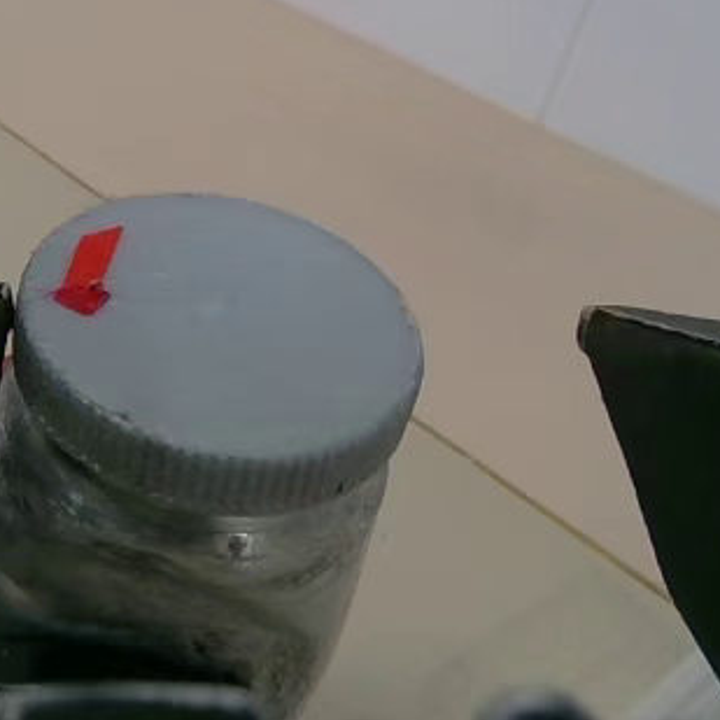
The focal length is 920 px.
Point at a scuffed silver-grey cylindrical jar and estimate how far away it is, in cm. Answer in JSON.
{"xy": [208, 397], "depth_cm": 9.1}
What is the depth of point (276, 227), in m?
0.111
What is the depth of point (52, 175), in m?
0.439
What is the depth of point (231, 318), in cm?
9.8
